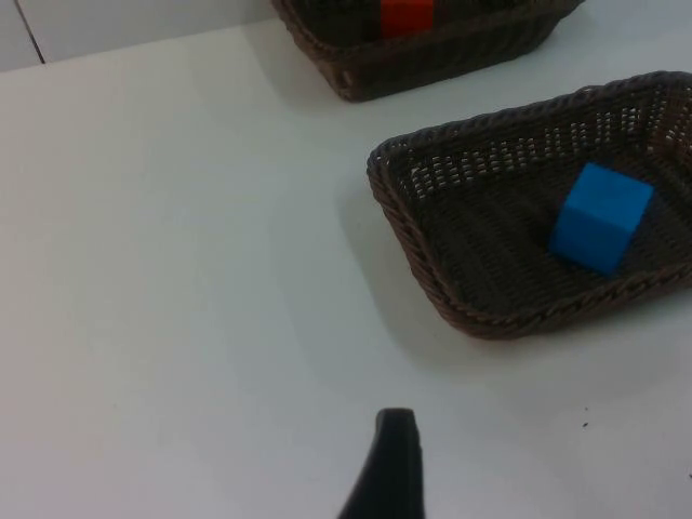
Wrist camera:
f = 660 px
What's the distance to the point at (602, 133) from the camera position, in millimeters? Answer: About 553 mm.
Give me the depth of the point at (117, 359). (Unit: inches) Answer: About 18.3 in.
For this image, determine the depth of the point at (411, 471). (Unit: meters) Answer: About 0.092 m.
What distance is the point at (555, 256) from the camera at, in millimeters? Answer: About 497 mm.
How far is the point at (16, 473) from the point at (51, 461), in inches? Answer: About 0.8 in.
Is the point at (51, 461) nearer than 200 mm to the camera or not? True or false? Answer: False.
